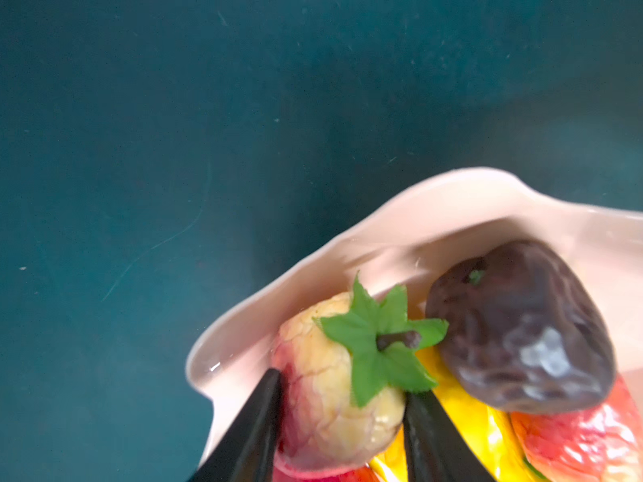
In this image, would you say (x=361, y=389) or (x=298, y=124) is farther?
(x=298, y=124)

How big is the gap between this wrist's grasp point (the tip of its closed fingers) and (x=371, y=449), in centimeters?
2.4

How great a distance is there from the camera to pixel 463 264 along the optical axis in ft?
0.349

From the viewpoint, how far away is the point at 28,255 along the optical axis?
0.547 feet

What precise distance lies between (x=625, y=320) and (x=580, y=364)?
2.61 inches

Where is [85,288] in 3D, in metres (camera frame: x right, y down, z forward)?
(-0.140, 0.026, 0.171)

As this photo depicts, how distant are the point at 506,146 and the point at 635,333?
9.9cm

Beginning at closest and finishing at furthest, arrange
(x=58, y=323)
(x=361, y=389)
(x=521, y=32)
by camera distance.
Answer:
(x=361, y=389)
(x=521, y=32)
(x=58, y=323)

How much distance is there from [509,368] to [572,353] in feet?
0.061

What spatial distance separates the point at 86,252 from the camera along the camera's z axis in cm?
16.4

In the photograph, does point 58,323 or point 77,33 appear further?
point 58,323

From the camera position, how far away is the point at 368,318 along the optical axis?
0.269 ft

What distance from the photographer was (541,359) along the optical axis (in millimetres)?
81

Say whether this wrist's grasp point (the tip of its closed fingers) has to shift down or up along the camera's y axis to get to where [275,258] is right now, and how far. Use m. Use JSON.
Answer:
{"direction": "up", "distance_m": 0.040}

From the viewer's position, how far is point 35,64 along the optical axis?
5.34 inches

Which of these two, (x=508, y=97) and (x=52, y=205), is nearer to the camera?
(x=508, y=97)

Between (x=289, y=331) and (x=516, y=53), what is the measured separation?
15.2cm

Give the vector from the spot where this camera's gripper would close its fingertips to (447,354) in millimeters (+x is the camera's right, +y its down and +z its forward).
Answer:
(41, -10, 3)

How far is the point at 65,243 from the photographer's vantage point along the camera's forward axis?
0.163 m

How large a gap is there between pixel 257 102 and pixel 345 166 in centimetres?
5.2

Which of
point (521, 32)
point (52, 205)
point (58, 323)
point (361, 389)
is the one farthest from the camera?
point (58, 323)

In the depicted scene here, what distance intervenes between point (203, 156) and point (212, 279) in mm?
65

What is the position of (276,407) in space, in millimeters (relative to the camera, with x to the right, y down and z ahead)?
(-14, 49, 86)

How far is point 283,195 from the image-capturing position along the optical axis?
0.146m

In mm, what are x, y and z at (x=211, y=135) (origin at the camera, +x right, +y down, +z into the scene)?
(-55, -50, 140)

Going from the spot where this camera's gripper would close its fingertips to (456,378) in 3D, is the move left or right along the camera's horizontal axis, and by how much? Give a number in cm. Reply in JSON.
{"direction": "right", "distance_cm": 4.5}

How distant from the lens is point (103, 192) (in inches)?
6.00
